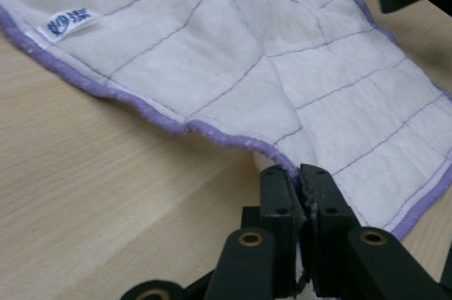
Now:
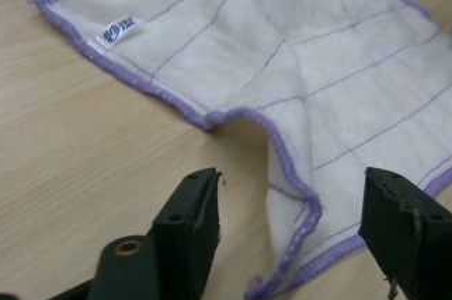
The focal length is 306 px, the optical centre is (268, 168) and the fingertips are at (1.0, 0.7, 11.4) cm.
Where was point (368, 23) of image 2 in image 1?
[341, 42]
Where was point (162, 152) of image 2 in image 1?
[118, 172]
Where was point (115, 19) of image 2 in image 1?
[64, 8]
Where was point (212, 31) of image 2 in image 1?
[184, 35]
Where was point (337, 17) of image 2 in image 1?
[312, 33]
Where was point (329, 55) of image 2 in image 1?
[305, 72]
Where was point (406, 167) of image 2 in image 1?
[386, 195]
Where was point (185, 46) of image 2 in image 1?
[152, 48]
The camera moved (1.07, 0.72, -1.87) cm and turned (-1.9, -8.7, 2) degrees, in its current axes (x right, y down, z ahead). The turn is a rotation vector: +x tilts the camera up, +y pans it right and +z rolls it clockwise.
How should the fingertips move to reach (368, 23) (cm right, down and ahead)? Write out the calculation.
In image 1: (341, 42)
Lens distortion: small
Without the rotation = (341, 42) rotated by (1.9, 8.7, -2) degrees = (389, 20)
Disparity in x = 389 - 368 = 21 px
Pixels from centre = 389 - 268 = 121 px
Depth = (focal length × move right - pixels from centre × move ahead) / disparity = (306 × 1.07 - 121 × (-1.87)) / 21 = (327.42 - (-226.27)) / 21 = 553.69 / 21 = 26.4 cm
Right of the camera ≈ 8.7 cm
Down from the camera ≈ -12.6 cm
From the fingertips = (right, down, depth) - fingertips = (8.7, -12.6, 26.4) - (1.0, 0.7, 11.4) = (7.7, -13.3, 15.0) cm
Between the fingers? no
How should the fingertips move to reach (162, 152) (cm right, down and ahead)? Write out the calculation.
In image 1: (118, 172)
Lens distortion: small
Without the rotation = (118, 172) rotated by (1.9, 8.7, -2) degrees = (172, 166)
Disparity in y = 166 - 152 = 14 px
Pixels from centre = 166 - 168 = -2 px
Depth = (focal length × move down - pixels from centre × move ahead) / disparity = (306 × 0.72 - (-2) × (-1.87)) / 14 = (220.32 - 3.74) / 14 = 216.58 / 14 = 15.5 cm
Right of the camera = (x - centre x) × depth / focal length = (162 - 268) × 15.5 / 306 = -5.4 cm
Down from the camera = (y - centre y) × depth / focal length = (152 - 168) × 15.5 / 306 = -0.8 cm
From the fingertips = (right, down, depth) - fingertips = (-5.4, -0.8, 15.5) - (1.0, 0.7, 11.4) = (-6.4, -1.5, 4.1) cm
Between the fingers? no
